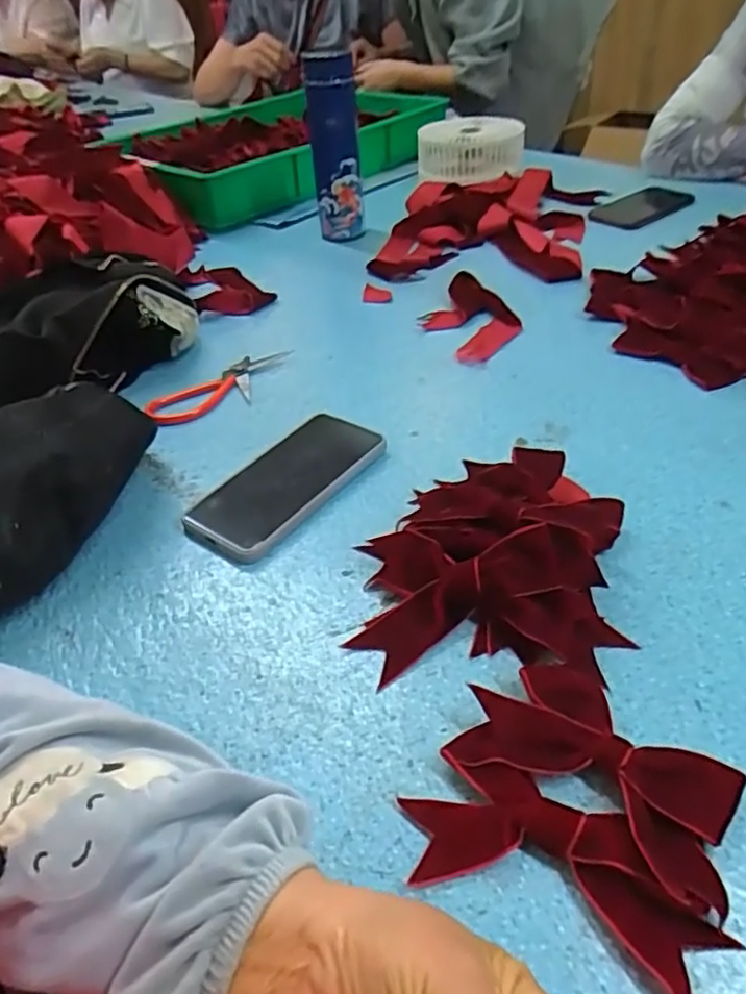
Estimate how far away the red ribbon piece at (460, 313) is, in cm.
74.2
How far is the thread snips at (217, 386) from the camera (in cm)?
67.4
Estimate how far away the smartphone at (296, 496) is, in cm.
54.7
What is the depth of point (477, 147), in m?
1.050
